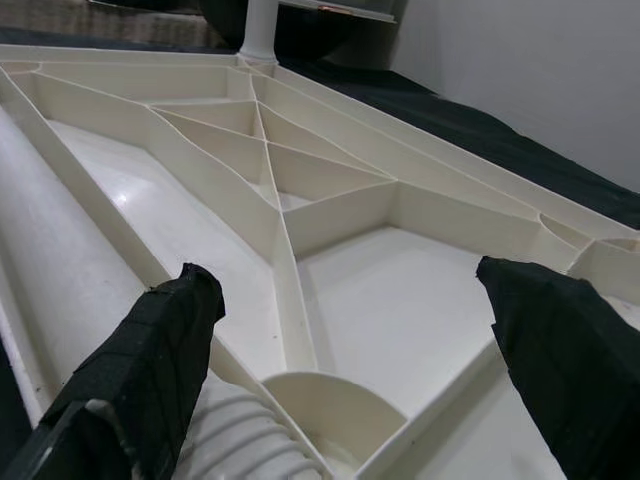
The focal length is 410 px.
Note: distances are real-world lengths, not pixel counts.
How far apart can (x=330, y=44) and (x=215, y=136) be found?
61.4cm

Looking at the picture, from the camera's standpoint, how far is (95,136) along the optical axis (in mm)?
314

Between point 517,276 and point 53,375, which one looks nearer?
point 517,276

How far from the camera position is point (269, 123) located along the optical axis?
0.36 m

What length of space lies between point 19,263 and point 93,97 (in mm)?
211

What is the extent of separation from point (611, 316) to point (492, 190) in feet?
0.85

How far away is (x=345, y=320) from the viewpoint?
7.87 inches

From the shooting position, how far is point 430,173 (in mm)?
339

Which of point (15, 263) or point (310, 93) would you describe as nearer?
point (15, 263)

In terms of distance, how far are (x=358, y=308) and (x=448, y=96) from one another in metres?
0.69

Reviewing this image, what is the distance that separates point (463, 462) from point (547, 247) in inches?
6.98

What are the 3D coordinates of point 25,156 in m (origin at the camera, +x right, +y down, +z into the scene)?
(-0.147, -0.042, 0.201)

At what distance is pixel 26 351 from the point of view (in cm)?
11.6

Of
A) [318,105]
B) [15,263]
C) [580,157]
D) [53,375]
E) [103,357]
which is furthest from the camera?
[580,157]

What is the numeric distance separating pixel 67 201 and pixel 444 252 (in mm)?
222

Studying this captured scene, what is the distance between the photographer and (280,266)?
210 mm

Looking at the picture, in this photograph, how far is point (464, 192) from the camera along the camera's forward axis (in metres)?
0.32

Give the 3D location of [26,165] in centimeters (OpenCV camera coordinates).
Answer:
(-14.1, -3.6, 19.2)

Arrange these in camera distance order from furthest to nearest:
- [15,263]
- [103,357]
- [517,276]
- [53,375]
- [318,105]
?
[318,105]
[15,263]
[53,375]
[517,276]
[103,357]

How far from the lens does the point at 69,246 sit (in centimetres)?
14.9

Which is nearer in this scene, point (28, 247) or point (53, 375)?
point (53, 375)

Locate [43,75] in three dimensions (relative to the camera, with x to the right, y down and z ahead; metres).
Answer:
(-0.212, -0.126, 0.308)

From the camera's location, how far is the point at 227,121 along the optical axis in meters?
0.35
